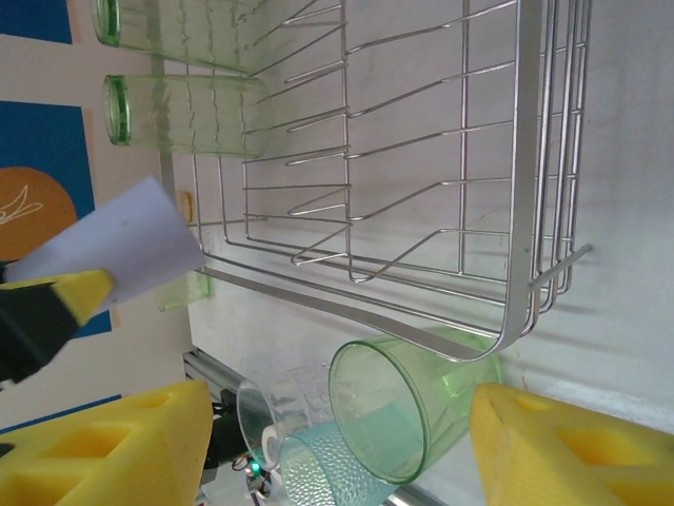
As a diptych made by cutting this image in two, which panel shows the part of the dish rack at (469,97), left or right?
right
Panning which way, right or left, would be a mistake if you want the dish rack at (469,97) centred in the shot?
left
